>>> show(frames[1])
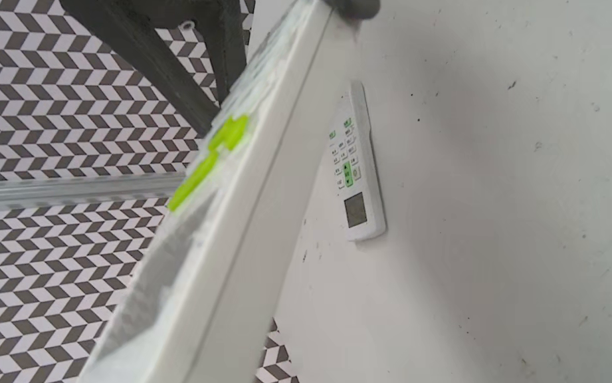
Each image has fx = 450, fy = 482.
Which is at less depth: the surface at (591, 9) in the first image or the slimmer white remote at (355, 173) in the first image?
Going with the surface at (591, 9) in the first image.
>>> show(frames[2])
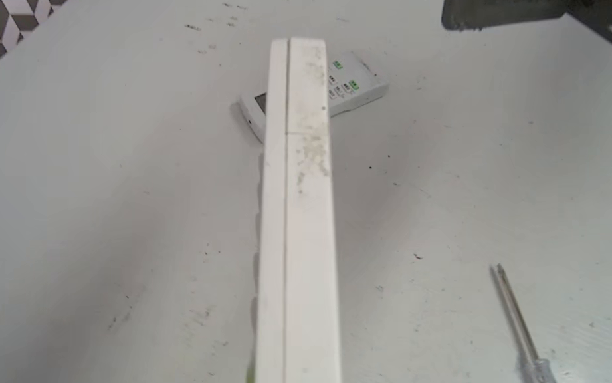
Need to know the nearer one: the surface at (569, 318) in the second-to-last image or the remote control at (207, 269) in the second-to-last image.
Pretty sure it's the remote control at (207, 269) in the second-to-last image.
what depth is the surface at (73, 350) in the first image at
The camera is 57.4 cm from the surface at (73, 350) in the first image.
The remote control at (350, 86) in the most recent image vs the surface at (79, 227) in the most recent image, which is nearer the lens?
Pretty sure it's the surface at (79, 227) in the most recent image.
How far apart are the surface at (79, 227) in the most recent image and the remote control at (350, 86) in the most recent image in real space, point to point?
It's about 26.8 cm.
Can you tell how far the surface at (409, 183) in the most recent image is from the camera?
Around 39.0 cm.
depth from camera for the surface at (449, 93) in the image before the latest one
33.3 cm.
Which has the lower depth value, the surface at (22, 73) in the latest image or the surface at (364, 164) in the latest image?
The closer one is the surface at (364, 164) in the latest image.
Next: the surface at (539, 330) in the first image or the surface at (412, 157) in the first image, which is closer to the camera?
the surface at (539, 330) in the first image
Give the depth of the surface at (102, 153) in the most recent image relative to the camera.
Around 40.2 cm.
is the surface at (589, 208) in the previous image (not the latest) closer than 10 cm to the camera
No.
